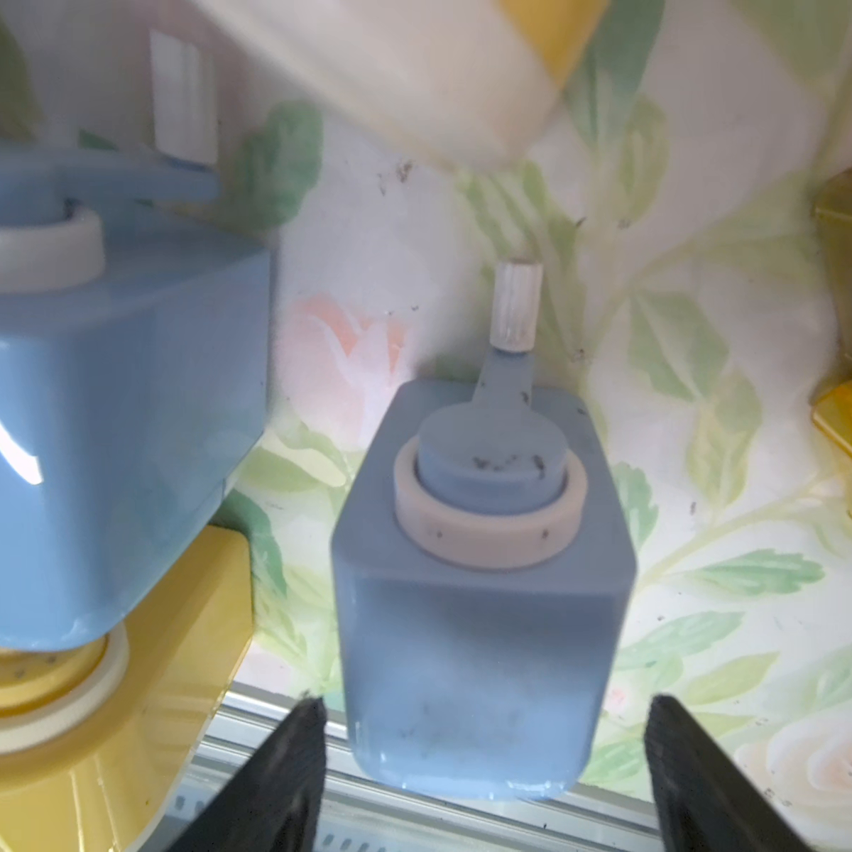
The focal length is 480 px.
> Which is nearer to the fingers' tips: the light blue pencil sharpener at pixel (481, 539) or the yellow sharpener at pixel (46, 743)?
The light blue pencil sharpener
